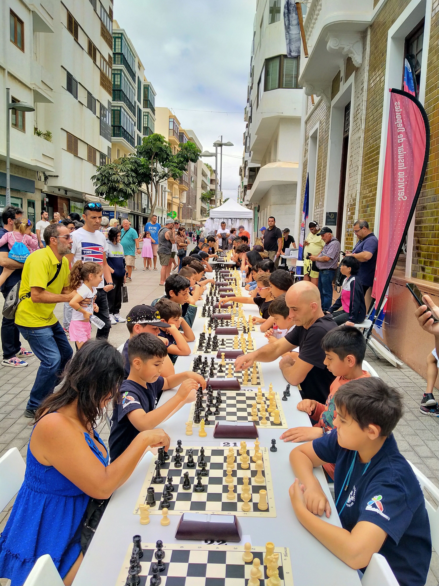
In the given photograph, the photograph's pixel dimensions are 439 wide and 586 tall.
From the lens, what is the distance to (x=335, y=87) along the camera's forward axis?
10.9 m

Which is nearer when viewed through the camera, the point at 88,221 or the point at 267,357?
the point at 267,357

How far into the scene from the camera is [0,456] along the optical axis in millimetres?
3588

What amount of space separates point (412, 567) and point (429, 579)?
0.90m

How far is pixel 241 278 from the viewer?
10.1 meters

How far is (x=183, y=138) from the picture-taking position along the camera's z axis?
73500 millimetres

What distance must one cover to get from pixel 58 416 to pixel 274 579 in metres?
1.04

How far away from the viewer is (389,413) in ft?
5.41

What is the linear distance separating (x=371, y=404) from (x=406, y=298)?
4895mm

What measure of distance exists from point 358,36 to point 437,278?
5906 millimetres

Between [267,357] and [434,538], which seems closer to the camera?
[434,538]

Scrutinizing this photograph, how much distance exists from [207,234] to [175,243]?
7.98 metres

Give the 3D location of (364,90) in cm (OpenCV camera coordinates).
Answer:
(286, -398, 827)

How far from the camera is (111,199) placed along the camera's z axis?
989 inches

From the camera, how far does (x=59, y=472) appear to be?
1.82 metres

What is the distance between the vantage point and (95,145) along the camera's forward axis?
2908 centimetres

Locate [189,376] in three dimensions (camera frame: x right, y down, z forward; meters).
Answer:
(-0.22, 0.59, 3.00)

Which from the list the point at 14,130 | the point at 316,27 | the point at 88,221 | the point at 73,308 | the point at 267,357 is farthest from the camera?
the point at 14,130

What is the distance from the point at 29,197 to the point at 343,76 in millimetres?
16313

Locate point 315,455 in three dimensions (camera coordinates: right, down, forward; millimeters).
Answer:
(471, 797, 2068)

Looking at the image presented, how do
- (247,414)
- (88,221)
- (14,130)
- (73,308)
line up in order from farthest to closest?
1. (14,130)
2. (88,221)
3. (73,308)
4. (247,414)

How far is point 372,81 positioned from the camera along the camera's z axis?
801 cm

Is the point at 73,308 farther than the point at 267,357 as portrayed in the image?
Yes
